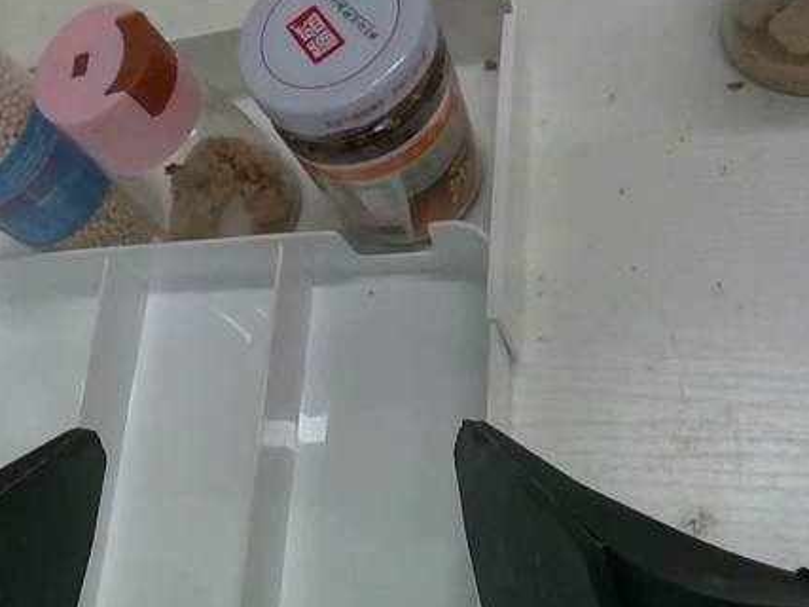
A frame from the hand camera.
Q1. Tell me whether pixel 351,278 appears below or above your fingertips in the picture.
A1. In the picture, pixel 351,278 is above the fingertips.

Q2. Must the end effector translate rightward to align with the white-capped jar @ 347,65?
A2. yes

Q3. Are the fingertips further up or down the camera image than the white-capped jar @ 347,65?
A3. In the camera image, the fingertips appear further down.

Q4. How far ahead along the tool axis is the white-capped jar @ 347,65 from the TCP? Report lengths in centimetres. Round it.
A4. Roughly 12 cm ahead of the tips.

